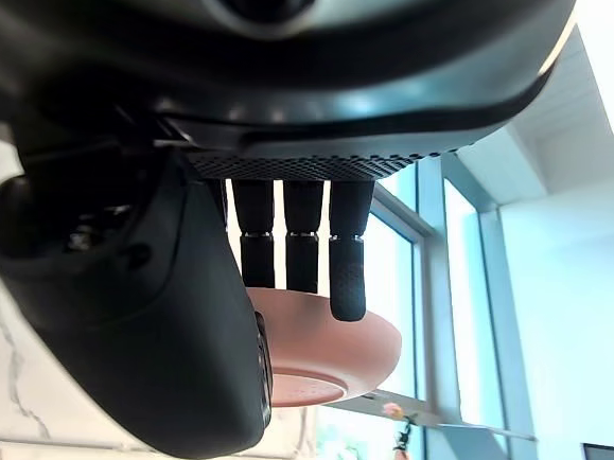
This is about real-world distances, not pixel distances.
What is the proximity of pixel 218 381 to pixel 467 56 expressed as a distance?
0.075m

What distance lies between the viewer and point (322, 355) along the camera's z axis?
0.139 metres

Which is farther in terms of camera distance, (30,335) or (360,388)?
(30,335)

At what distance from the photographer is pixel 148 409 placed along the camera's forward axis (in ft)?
0.207

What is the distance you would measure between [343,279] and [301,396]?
0.124 meters

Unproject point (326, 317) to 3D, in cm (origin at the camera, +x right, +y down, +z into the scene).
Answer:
(0.8, 3.8, 13.8)

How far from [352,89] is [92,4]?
35mm

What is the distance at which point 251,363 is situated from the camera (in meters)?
0.082

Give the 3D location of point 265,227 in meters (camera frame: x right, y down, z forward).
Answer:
(-0.017, -0.001, 0.134)

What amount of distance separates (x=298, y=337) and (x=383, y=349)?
0.142 feet

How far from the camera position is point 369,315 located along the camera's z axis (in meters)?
0.148

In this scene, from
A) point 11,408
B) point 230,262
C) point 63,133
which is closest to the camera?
point 63,133

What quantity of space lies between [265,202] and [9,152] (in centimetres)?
70.9

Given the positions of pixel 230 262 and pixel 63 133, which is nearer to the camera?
pixel 63 133

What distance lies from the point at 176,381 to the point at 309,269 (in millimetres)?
85

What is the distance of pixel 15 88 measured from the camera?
44 mm

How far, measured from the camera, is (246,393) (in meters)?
0.080

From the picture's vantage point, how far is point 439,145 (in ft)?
0.220

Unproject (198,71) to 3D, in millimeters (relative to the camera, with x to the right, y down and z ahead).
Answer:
(-16, -23, 46)

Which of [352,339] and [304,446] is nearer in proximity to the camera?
[352,339]

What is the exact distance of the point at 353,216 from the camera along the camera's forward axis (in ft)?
0.416

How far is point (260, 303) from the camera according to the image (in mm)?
133

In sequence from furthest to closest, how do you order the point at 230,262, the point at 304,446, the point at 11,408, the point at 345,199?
the point at 304,446
the point at 11,408
the point at 345,199
the point at 230,262
